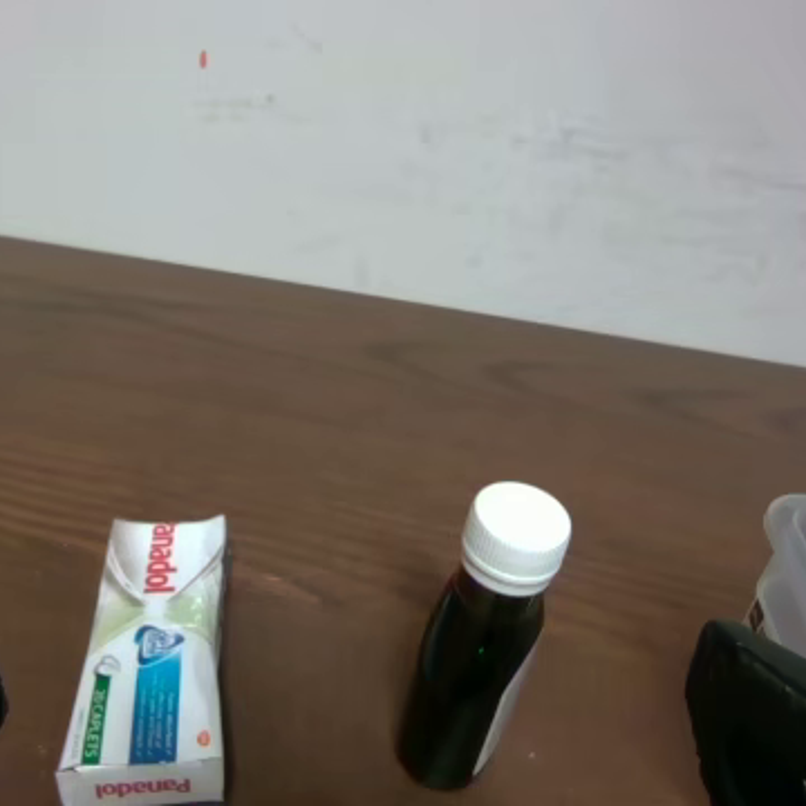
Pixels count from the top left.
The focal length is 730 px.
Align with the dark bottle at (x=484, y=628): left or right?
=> Right.
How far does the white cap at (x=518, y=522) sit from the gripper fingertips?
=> 13.1 cm.
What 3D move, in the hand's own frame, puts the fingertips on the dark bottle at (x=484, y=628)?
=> Right 4.8 cm, down 8.6 cm, forward 9.8 cm.
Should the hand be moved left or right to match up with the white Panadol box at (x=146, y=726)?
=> Left.
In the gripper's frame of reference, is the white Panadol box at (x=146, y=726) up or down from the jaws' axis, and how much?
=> Down 12.4 cm.
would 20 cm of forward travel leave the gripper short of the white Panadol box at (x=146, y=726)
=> No.
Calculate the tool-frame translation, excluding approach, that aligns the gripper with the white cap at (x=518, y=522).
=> Right 5.6 cm, down 5.3 cm.
